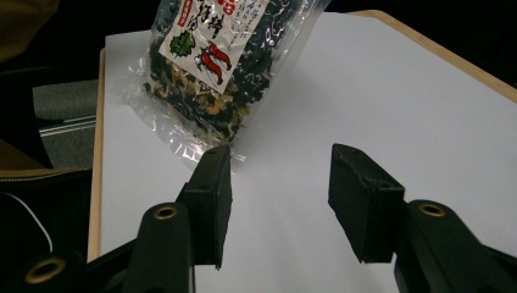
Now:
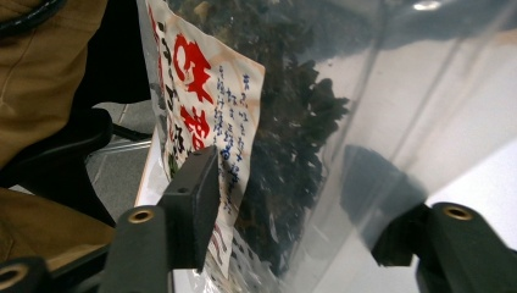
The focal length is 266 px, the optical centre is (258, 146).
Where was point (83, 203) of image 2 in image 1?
[26, 139]
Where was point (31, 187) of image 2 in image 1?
out of view
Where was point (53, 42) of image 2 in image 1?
out of view
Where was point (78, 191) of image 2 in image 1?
[22, 124]
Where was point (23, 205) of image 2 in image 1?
out of view
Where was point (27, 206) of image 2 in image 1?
out of view
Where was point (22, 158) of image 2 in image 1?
out of view
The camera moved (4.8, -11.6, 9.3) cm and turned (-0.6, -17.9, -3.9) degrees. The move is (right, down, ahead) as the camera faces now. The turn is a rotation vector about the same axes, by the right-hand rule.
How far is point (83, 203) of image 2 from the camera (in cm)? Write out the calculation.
Match in image 1: (26, 139)
Lens distortion: small
Corrected for the turn = (26, 139) rotated by (0.6, 17.9, 3.9) degrees = (145, 127)
Disparity in y = 127 − 203 = -76 px
Pixels from centre = 127 − 146 = -19 px
Depth = (focal length × move down − pixels from centre × move ahead) ÷ disparity = (266 × (-11.6) − (-19) × 9.3) ÷ (-76) = (-3085.6 − (-176.7)) ÷ (-76) = -2908.9 ÷ (-76) = 38.3 cm
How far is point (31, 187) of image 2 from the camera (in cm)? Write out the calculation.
Match in image 1: out of view, so can't triangulate
Depth ≈ 33.2 cm
